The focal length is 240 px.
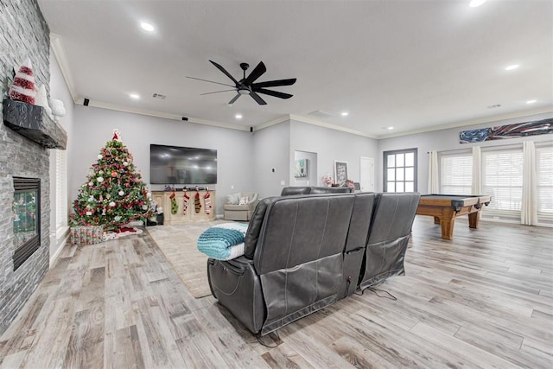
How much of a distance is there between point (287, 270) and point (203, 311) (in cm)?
85

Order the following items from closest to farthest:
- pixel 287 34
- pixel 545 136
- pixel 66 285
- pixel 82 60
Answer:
pixel 66 285, pixel 287 34, pixel 82 60, pixel 545 136

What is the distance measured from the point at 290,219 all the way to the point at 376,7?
7.67 ft

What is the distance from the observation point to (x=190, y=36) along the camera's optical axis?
2.91 metres

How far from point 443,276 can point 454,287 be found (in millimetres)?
271

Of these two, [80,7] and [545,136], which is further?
[545,136]

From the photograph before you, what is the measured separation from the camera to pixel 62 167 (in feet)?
13.5

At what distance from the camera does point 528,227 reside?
5547 millimetres

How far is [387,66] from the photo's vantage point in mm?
3637

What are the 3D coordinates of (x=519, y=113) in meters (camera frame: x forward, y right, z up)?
(5.86, 5.84, 1.70)

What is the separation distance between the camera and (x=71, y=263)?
3062 mm

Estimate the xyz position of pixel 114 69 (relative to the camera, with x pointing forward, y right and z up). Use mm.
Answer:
(3764, -2501, 1774)

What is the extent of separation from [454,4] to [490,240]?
155 inches

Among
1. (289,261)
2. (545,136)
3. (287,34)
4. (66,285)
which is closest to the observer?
(289,261)

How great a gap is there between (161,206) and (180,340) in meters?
4.81

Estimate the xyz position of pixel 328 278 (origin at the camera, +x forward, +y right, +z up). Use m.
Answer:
(1.89, 0.41, -0.73)

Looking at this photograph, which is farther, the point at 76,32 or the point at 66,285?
the point at 76,32

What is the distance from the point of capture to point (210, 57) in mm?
3365

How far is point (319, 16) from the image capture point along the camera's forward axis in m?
2.56

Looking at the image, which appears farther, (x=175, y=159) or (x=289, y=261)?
(x=175, y=159)

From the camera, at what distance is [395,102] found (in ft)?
17.1

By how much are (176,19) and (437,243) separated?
4.93 metres

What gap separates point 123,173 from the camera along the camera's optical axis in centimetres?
470
